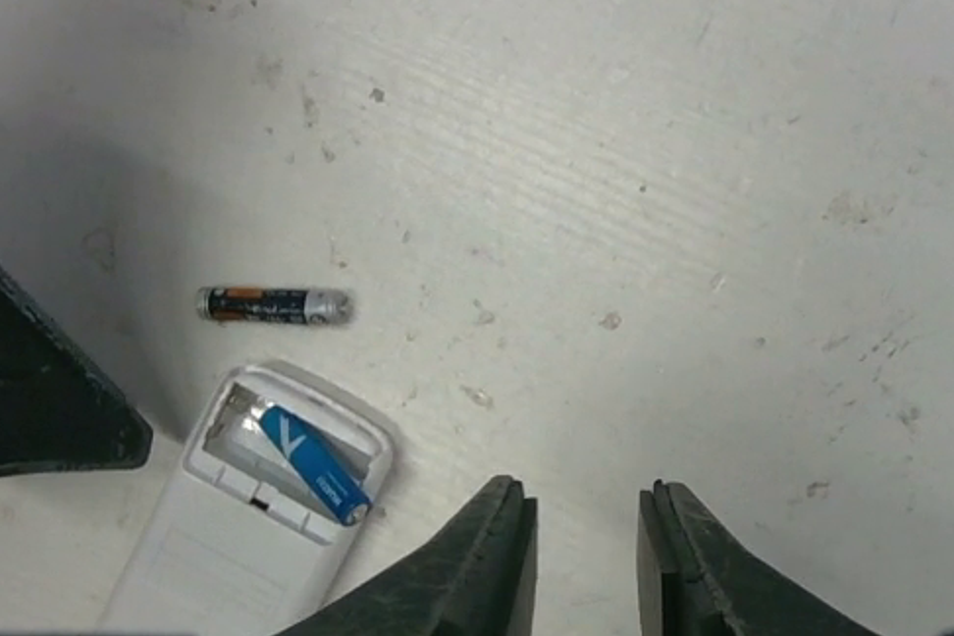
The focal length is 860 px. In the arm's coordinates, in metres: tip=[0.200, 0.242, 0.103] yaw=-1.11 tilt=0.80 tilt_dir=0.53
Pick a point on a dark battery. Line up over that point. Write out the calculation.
Dark battery: at (230, 305)
Going straight down, the gripper lands at: (614, 422)
Offset right in the image ≈ -0.110 m
Offset up in the image ≈ 0.033 m
Image right, in the arm's axes = (cos(yaw), sin(yaw)) = (cos(-1.11), sin(-1.11)) = (0.445, -0.896)
Image up, in the arm's axes = (-sin(yaw), cos(yaw)) = (0.896, 0.445)
Move = offset right × image right + offset up × image up = -0.110 × (0.445, -0.896) + 0.033 × (0.896, 0.445) = (-0.019, 0.113) m
Target = tip + move = (0.200, 0.242) + (-0.019, 0.113) = (0.181, 0.355) m
Length of the move = √((-0.019)² + 0.113²) = 0.115 m
Lined up already (within 0.02 m)? 0.115 ≥ 0.02, so no
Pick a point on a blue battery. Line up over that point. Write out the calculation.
Blue battery: at (299, 442)
Going straight down, the gripper lands at: (614, 422)
Offset right in the image ≈ -0.087 m
Offset up in the image ≈ -0.005 m
Image right, in the arm's axes = (cos(yaw), sin(yaw)) = (cos(-1.11), sin(-1.11)) = (0.445, -0.896)
Image up, in the arm's axes = (-sin(yaw), cos(yaw)) = (0.896, 0.445)
Move = offset right × image right + offset up × image up = -0.087 × (0.445, -0.896) + (-0.005) × (0.896, 0.445) = (-0.043, 0.076) m
Target = tip + move = (0.200, 0.242) + (-0.043, 0.076) = (0.157, 0.318) m
Length of the move = √((-0.043)² + 0.076²) = 0.087 m
Lined up already (within 0.02 m)? 0.087 ≥ 0.02, so no
